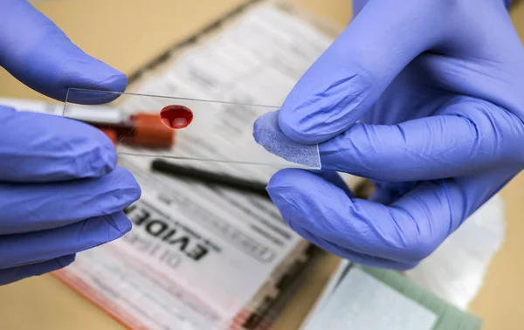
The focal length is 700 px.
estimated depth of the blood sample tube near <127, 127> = 0.347 metres
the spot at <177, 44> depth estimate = 0.439 metres
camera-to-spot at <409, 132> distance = 0.301 metres
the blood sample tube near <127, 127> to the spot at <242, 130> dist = 0.071 metres
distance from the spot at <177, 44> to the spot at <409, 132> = 0.190 metres
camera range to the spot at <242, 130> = 0.392 metres
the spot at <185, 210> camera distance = 0.363 metres
